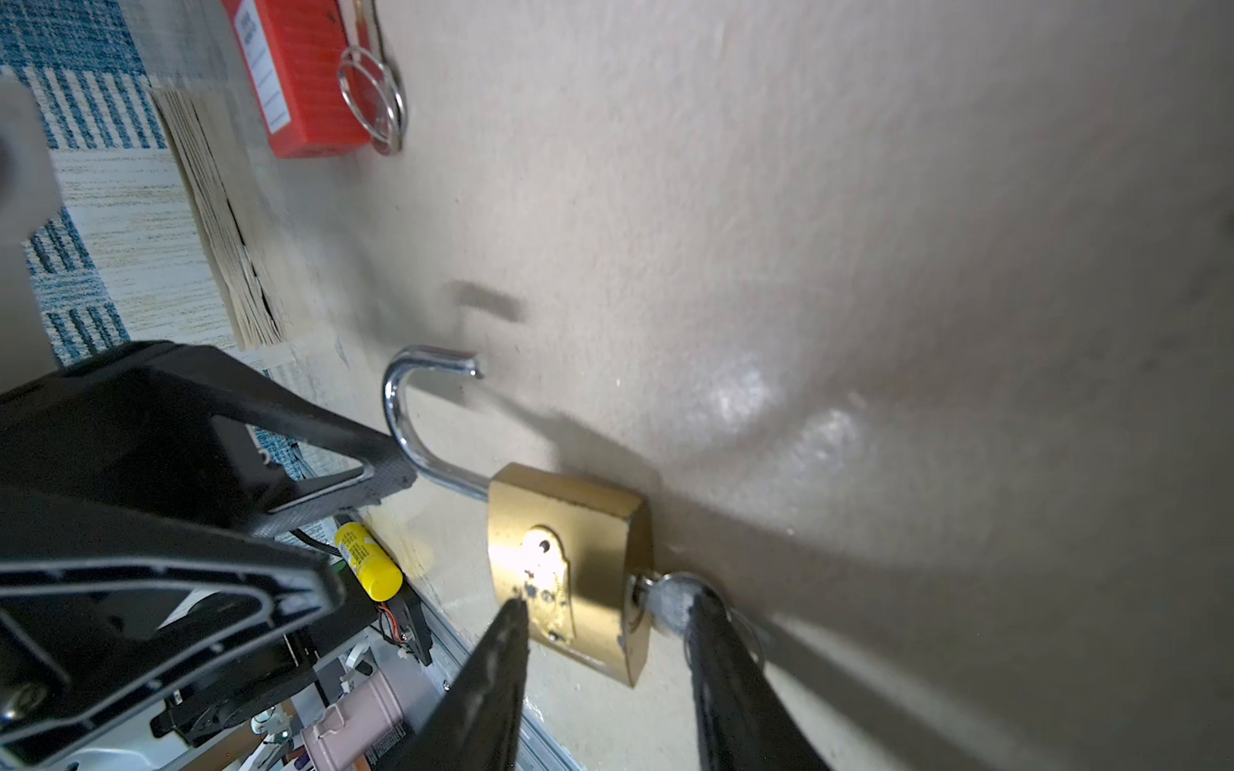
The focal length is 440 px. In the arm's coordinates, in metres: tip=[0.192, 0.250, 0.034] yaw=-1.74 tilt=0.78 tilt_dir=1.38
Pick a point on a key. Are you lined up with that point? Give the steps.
Key: pixel (670, 598)
Going straight down, the gripper lands at: (615, 618)
Gap right in the picture ≈ 0.008 m
Gap up in the picture ≈ 0.003 m
Picture right, in the arm's axes = (cos(yaw), sin(yaw)) = (cos(-1.74), sin(-1.74)) = (-0.168, -0.986)
Picture up, in the arm's axes = (-sin(yaw), cos(yaw)) = (0.986, -0.168)
Move = gap right × picture right + gap up × picture up = 0.008 × (-0.168, -0.986) + 0.003 × (0.986, -0.168) = (0.002, -0.008) m
New position = tip + move = (0.192, 0.250) + (0.002, -0.008) = (0.194, 0.242) m
Distance to move = √(0.002² + (-0.008)²) = 0.008 m
Lined up (within 0.02 m)? 0.008 < 0.02, so yes
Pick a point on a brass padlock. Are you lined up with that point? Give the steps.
Brass padlock: pixel (567, 534)
Going straight down, the gripper lands at: (615, 618)
Gap right in the picture ≈ -0.015 m
Gap up in the picture ≈ 0.014 m
Picture right, in the arm's axes = (cos(yaw), sin(yaw)) = (cos(-1.74), sin(-1.74)) = (-0.168, -0.986)
Picture up, in the arm's axes = (-sin(yaw), cos(yaw)) = (0.986, -0.168)
Move = gap right × picture right + gap up × picture up = -0.015 × (-0.168, -0.986) + 0.014 × (0.986, -0.168) = (0.016, 0.012) m
New position = tip + move = (0.192, 0.250) + (0.016, 0.012) = (0.208, 0.262) m
Distance to move = √(0.016² + 0.012²) = 0.02000 m
Lined up (within 0.02 m)? 0.02000 ≥ 0.02, so no
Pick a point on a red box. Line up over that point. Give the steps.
Red box: pixel (301, 72)
Going straight down, the gripper lands at: (615, 618)
Gap right in the picture ≈ -0.119 m
Gap up in the picture ≈ 0.107 m
Picture right, in the arm's axes = (cos(yaw), sin(yaw)) = (cos(-1.74), sin(-1.74)) = (-0.168, -0.986)
Picture up, in the arm's axes = (-sin(yaw), cos(yaw)) = (0.986, -0.168)
Move = gap right × picture right + gap up × picture up = -0.119 × (-0.168, -0.986) + 0.107 × (0.986, -0.168) = (0.125, 0.099) m
New position = tip + move = (0.192, 0.250) + (0.125, 0.099) = (0.317, 0.349) m
Distance to move = √(0.125² + 0.099²) = 0.159 m
Lined up before the move (within 0.02 m)? 0.159 ≥ 0.02, so no
